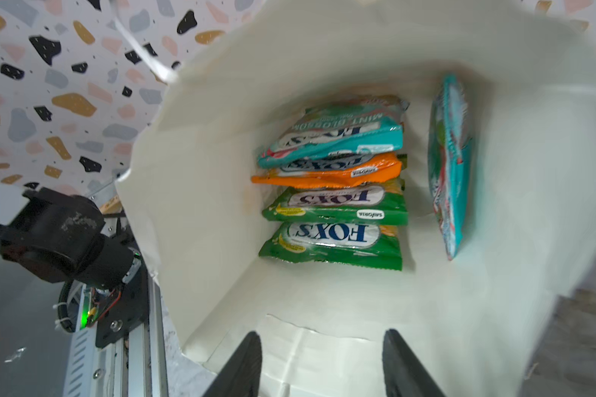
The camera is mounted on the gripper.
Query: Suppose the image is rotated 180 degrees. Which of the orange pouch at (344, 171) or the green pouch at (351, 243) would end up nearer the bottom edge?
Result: The orange pouch.
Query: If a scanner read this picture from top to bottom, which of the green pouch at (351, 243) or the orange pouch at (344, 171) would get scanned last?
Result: The green pouch.
